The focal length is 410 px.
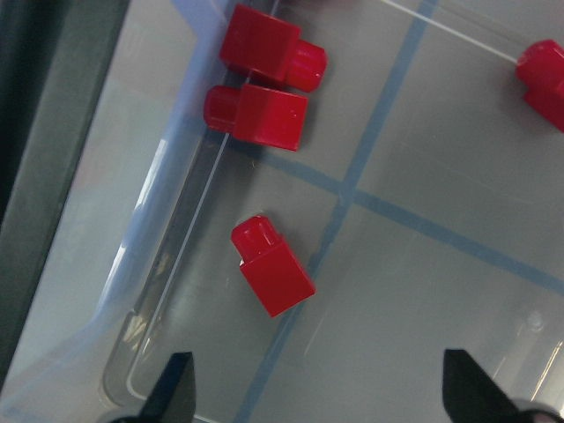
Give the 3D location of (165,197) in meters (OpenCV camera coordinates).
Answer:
(-0.070, -0.009, 0.242)

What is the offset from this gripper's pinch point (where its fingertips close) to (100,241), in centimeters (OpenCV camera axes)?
(-8.8, -4.6, 0.9)

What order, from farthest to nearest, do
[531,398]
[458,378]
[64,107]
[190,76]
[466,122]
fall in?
[531,398] > [466,122] > [190,76] > [458,378] > [64,107]

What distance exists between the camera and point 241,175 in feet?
0.88

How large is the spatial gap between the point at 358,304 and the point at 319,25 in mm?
184

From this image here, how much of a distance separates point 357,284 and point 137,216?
0.498 ft

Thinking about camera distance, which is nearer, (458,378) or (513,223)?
(458,378)

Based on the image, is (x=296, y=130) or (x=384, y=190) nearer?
(x=296, y=130)

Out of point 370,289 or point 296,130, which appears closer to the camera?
point 296,130

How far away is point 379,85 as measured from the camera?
0.861 feet

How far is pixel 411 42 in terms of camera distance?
25.9cm

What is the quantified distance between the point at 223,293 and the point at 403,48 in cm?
19.8

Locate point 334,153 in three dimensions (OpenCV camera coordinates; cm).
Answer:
(3.3, -3.9, 26.7)

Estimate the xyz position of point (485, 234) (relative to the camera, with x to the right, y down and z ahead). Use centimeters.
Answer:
(13.7, 1.5, 27.8)

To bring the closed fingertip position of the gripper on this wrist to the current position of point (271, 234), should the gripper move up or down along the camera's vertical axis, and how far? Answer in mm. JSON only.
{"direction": "up", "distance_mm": 45}

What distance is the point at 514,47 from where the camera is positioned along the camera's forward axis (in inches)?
10.31

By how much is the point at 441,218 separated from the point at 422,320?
0.07 metres

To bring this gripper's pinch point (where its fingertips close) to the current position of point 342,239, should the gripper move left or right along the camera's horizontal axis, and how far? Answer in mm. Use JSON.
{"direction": "right", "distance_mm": 27}

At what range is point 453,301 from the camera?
28.4 centimetres

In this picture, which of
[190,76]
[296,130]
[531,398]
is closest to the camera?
[190,76]

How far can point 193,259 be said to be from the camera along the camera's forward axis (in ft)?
0.89

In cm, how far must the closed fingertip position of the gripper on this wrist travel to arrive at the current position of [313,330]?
12.4

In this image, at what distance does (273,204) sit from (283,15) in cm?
11.8

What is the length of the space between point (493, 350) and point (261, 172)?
0.21 meters

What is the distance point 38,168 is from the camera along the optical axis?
0.320ft

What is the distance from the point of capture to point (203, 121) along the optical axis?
24.8 cm

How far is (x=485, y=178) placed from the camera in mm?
273
